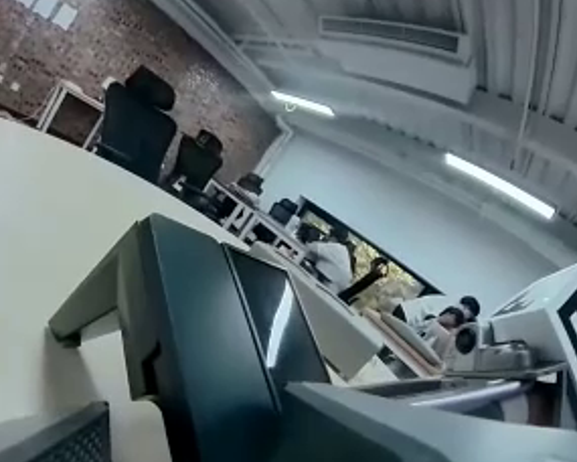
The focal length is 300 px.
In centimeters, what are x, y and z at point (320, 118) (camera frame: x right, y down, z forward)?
(59.0, -186.0, 511.0)

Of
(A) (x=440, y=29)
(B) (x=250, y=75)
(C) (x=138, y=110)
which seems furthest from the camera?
(B) (x=250, y=75)

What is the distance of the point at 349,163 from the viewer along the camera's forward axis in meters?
5.05

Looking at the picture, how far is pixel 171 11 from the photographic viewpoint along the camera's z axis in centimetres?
345.1

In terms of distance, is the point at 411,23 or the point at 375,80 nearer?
the point at 411,23

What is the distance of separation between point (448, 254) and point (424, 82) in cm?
233.5

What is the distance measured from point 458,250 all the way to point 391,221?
0.98 m

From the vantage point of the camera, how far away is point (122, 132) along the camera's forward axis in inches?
52.20

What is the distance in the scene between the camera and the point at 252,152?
19.401ft

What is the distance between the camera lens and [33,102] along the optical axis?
2.73 metres

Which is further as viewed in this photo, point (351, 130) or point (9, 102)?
point (351, 130)

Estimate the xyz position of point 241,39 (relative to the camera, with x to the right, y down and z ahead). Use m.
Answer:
(-0.538, -2.816, 4.085)

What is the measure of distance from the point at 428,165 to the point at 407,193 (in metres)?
0.59

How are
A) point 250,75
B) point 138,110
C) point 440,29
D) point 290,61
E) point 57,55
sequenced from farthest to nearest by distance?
point 250,75 > point 290,61 > point 57,55 > point 440,29 > point 138,110

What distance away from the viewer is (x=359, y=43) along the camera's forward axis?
2.70 m

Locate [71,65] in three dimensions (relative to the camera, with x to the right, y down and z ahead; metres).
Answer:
(-2.560, -2.162, 2.905)

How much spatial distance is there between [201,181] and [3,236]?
2743mm

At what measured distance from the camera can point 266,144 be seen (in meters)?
6.05

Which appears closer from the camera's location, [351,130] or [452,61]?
[452,61]

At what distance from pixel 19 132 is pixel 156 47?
426.5 centimetres

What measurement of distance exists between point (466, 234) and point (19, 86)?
5965 mm

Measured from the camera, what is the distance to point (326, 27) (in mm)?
2724

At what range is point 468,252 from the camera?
3997mm
